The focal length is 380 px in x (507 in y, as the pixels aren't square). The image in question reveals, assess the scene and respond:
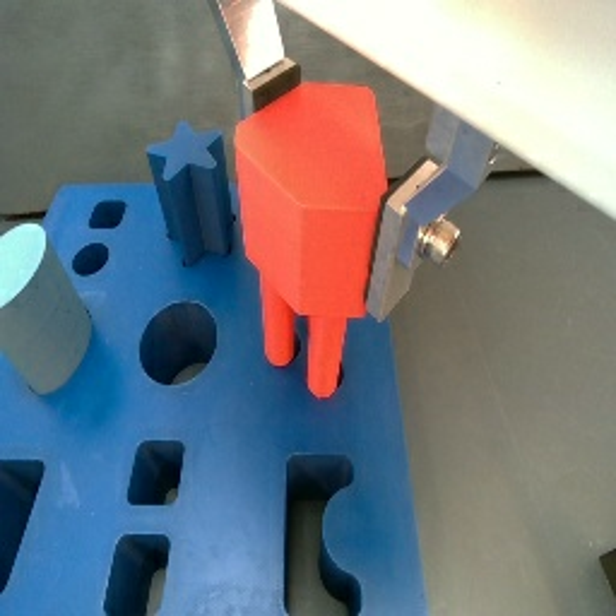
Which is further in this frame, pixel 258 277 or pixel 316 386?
pixel 258 277

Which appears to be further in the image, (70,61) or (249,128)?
(70,61)

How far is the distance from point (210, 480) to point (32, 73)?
0.312 metres

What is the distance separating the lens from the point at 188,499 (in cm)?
16.9

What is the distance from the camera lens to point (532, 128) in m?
0.065

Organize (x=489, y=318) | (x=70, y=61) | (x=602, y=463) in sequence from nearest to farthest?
(x=602, y=463)
(x=489, y=318)
(x=70, y=61)

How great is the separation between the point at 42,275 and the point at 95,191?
0.120m

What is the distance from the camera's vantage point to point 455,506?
21.6 cm

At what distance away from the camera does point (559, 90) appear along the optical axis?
0.199 ft

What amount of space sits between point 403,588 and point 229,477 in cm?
8.2

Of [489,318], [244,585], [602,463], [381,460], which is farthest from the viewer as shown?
[489,318]

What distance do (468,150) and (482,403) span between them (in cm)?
19.0

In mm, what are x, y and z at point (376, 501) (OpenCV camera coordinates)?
(34, 64, 168)

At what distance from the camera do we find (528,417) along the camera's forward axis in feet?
0.795

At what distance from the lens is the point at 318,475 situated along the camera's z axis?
0.194 m

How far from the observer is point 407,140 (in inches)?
13.61

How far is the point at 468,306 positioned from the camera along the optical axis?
11.26 inches

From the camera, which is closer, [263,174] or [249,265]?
[263,174]

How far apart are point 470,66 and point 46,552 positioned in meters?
0.199

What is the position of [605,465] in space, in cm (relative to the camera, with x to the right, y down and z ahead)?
(18.5, 7.1, 22.7)

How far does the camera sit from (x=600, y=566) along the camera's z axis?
20.1cm

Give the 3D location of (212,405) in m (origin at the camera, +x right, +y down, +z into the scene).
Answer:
(-0.045, 0.036, 0.191)
